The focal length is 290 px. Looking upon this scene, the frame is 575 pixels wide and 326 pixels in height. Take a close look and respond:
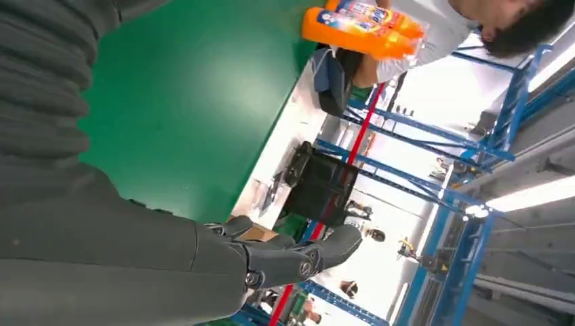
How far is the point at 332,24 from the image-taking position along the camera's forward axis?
2.298ft

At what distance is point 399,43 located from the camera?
0.674 meters

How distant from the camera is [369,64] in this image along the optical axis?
3.773 ft

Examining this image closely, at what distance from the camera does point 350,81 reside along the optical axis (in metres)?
1.184

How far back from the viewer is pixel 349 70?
1134mm
